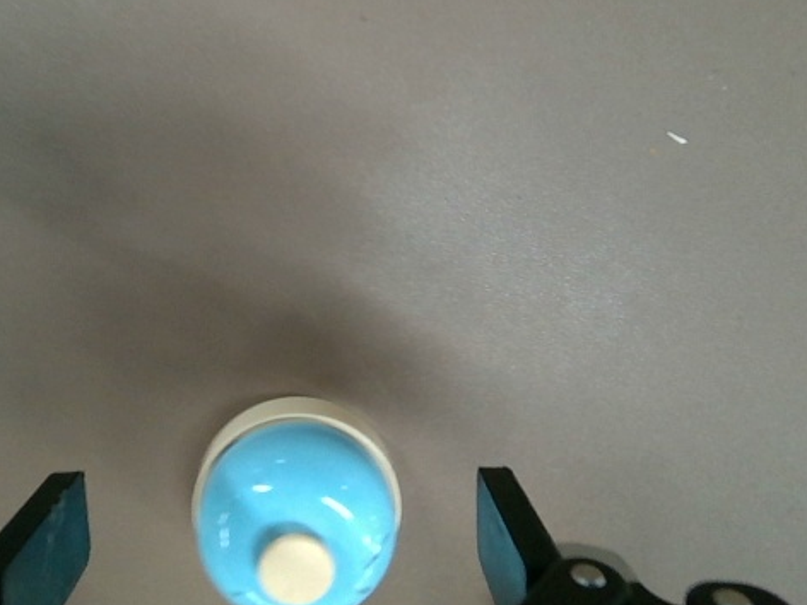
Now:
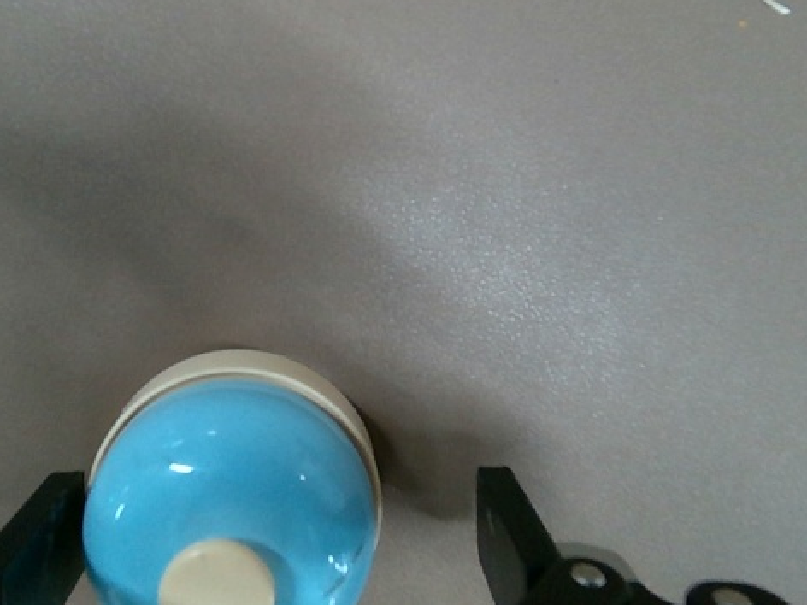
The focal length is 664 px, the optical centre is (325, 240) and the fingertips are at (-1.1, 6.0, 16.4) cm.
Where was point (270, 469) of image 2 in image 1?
[323, 484]
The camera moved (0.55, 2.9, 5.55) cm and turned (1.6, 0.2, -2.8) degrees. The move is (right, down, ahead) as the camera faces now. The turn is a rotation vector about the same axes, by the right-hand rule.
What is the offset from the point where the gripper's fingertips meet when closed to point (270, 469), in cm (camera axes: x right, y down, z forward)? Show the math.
Match in image 1: (323, 484)
Lens distortion: small
Without the rotation = (323, 484) rotated by (-1.6, -0.2, 2.8) degrees = (308, 505)
Disparity in x = 308 - 270 = 38 px
Pixels from centre = 308 - 325 = -17 px
Depth = (focal length * move right - pixels from centre * move ahead) / disparity = (664 * 0.55 - (-17) * 5.55) / 38 = (365.2 - (-94.35)) / 38 = 459.55 / 38 = 12.1 cm
Right of the camera = (x - centre x) * depth / focal length = (270 - 325) * 12.1 / 664 = -1.0 cm
Down from the camera = (y - centre y) * depth / focal length = (469 - 240) * 12.1 / 664 = 4.2 cm
From the fingertips = (right, down, depth) - fingertips = (-1.0, 4.2, 12.1) - (-1.1, 6.0, 16.4) = (0.1, -1.8, -4.3) cm
Between the fingers? no
